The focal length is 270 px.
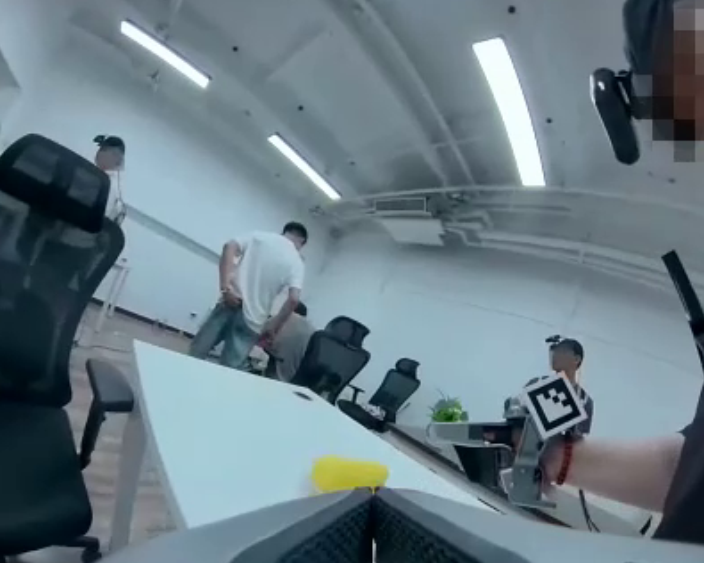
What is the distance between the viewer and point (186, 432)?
29.7 cm

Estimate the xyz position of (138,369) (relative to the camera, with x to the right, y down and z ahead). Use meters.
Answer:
(-0.398, 0.139, 0.409)

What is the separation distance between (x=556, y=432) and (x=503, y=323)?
117.52 inches

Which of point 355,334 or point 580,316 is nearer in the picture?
point 355,334

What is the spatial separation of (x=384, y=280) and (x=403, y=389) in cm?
196.8

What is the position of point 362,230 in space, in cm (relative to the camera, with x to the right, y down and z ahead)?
(19.9, -97.7, 526.7)

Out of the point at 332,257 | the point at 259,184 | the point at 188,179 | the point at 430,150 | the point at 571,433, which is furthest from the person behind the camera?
the point at 332,257

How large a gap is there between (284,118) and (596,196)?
3844mm

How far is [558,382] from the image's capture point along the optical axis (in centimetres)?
25.8

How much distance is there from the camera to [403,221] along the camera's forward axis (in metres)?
3.721

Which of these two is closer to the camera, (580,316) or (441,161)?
(580,316)

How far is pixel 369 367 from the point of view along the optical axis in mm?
3576

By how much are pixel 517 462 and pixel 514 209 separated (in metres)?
3.391

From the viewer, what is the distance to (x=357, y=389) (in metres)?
2.870

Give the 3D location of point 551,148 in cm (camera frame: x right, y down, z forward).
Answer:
(201.3, -151.3, 240.9)

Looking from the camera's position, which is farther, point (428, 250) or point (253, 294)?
point (428, 250)

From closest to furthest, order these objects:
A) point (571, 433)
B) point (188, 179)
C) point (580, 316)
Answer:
point (571, 433) < point (580, 316) < point (188, 179)

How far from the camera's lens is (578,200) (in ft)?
8.056

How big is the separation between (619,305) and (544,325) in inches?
33.49

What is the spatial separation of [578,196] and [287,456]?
3.498 meters

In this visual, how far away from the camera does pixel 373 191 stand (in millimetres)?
4556

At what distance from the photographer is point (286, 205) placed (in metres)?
4.945

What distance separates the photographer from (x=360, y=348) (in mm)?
1834
